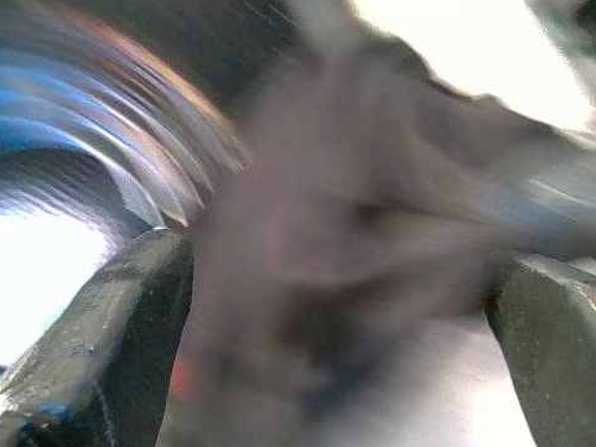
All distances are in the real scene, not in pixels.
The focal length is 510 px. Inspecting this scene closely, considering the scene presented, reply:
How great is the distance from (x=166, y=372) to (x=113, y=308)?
0.074ft

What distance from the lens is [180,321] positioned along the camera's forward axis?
91 mm

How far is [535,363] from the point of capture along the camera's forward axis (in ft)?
0.27

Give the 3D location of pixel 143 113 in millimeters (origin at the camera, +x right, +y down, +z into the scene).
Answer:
(-191, -136, 624)

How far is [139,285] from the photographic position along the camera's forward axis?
71 mm

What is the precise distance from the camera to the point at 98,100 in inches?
25.26

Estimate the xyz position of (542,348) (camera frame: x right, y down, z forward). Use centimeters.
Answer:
(3.9, 2.0, 8.0)

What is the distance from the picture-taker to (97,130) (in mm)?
651

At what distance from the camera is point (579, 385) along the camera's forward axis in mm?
69

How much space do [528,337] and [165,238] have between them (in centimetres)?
6.5

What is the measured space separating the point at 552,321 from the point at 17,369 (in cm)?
7.4

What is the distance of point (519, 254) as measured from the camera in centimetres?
8.7

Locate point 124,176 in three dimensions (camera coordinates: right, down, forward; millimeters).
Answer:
(-219, -60, 640)

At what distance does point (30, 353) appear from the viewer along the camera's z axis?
0.202 feet

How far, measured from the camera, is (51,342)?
6.2 centimetres
